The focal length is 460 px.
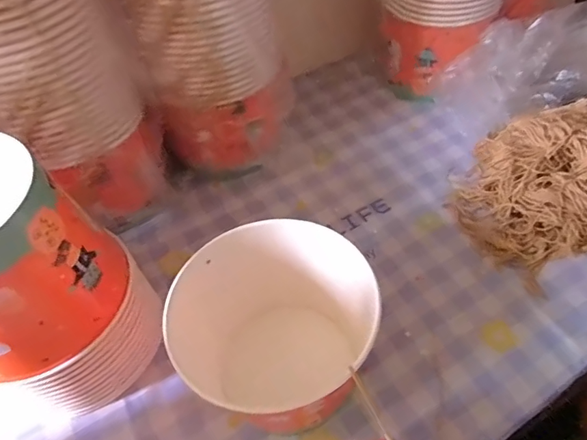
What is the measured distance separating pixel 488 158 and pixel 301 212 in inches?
9.93

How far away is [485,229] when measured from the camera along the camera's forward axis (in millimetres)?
529

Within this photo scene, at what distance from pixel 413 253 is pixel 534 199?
15.4 cm

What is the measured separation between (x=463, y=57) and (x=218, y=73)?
1.082 feet

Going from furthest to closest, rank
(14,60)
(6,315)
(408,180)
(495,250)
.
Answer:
(408,180)
(495,250)
(14,60)
(6,315)

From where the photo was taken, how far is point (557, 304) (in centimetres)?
47.3

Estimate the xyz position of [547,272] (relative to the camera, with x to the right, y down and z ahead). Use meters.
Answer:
(0.293, 0.061, 0.498)

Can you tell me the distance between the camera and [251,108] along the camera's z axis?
0.53 metres

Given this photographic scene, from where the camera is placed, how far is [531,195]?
51.3 centimetres

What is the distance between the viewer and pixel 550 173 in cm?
52.3

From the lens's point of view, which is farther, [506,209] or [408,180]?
[408,180]

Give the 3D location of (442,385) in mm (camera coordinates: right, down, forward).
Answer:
(148, 162, 432)

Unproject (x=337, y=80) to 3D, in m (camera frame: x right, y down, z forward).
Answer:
(0.080, -0.230, 0.773)

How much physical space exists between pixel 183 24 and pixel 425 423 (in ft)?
1.42

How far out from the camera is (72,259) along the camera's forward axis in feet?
1.21

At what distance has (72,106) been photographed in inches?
16.97

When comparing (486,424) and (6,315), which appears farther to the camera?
(486,424)

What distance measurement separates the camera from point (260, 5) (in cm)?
46.7

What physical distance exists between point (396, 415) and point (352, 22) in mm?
611

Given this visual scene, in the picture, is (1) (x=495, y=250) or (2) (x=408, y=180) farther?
(2) (x=408, y=180)

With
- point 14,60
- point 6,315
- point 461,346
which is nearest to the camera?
point 6,315

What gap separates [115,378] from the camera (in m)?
0.44

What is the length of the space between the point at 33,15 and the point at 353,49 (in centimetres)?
52.1
